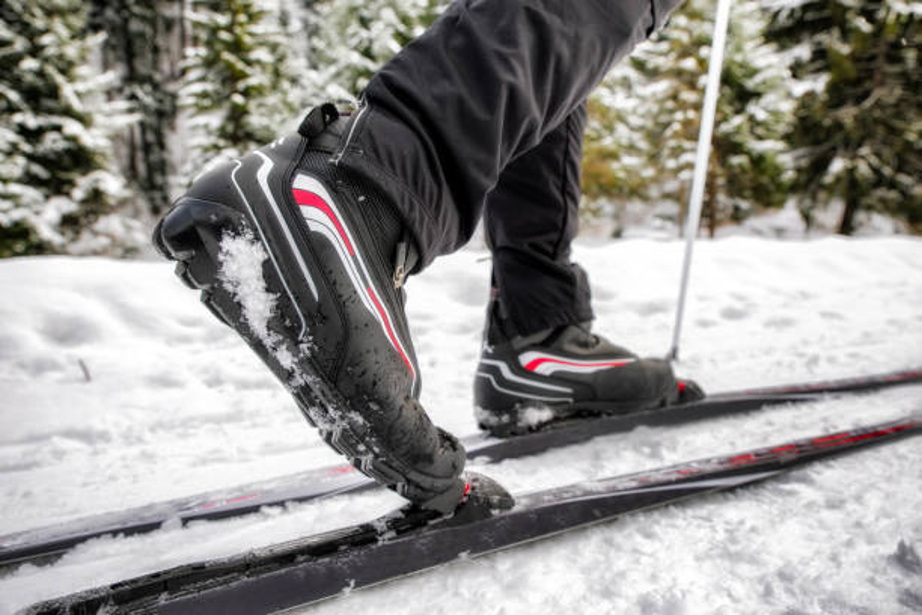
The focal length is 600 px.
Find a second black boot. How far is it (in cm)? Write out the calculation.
Pixel: (565, 379)
Opposite edges: (478, 376), (701, 391)
Span in pixels = sqrt((701 - 478)**2 + (391 - 376)**2) = 224 px
Real span ~ 26.5 cm
Depth = focal length * real span / span in pixels = 600 * 26.5 / 224 = 71.0 cm
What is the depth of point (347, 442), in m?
0.441
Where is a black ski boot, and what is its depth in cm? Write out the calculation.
Pixel: (320, 300)
Opposite edges: (241, 159), (440, 511)
Span in pixels = sqrt((440 - 241)**2 + (511 - 159)**2) = 404 px
Real span ~ 28.5 cm
Depth = focal length * real span / span in pixels = 600 * 28.5 / 404 = 42.3 cm
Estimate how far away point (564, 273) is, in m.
0.703
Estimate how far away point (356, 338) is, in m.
0.424
